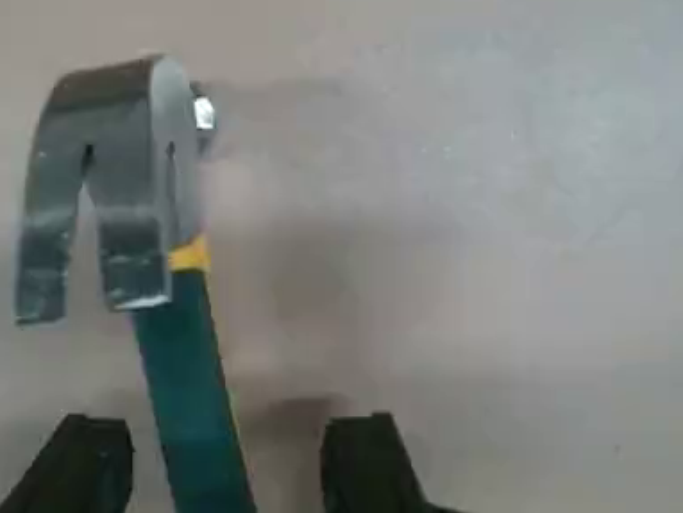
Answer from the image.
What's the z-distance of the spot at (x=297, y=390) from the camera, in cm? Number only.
19.8

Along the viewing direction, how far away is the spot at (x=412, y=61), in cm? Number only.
19.3

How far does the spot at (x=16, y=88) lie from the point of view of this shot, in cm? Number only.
19.0

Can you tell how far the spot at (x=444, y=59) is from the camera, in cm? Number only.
19.3

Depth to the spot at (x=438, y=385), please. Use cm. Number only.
19.8

